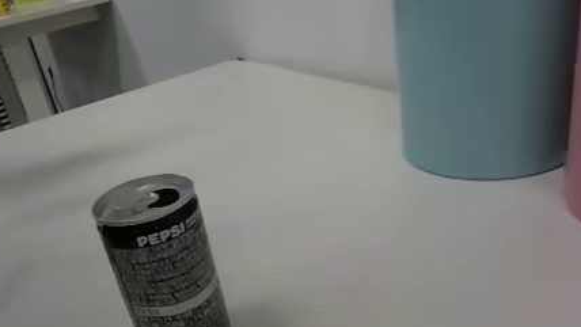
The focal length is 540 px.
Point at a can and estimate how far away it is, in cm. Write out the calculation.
Position in the image: (164, 278)
Edges: (120, 293), (213, 262)
Apparent span = √((213 − 120)² + (293 − 262)²) = 98 px
Real span ≈ 5.0 cm
Depth = focal length × real span / apparent span = 540 × 5.0 / 98 = 27.6 cm
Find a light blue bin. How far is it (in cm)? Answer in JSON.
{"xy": [490, 15], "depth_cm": 37.4}
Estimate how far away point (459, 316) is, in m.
0.305
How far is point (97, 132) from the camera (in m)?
0.759
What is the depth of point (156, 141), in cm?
67.1
